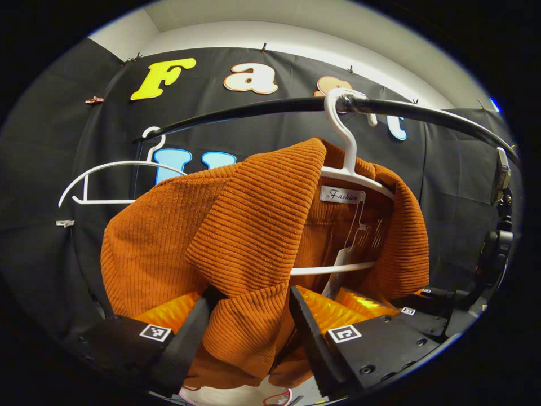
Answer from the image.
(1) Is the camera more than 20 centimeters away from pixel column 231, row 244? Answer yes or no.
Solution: No
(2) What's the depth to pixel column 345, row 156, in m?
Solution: 0.135 meters
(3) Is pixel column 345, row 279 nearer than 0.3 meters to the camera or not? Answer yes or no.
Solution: Yes
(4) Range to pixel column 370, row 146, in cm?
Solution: 66.4 centimeters
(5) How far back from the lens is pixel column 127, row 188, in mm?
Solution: 573 millimeters
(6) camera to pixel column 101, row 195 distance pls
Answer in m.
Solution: 0.552 meters
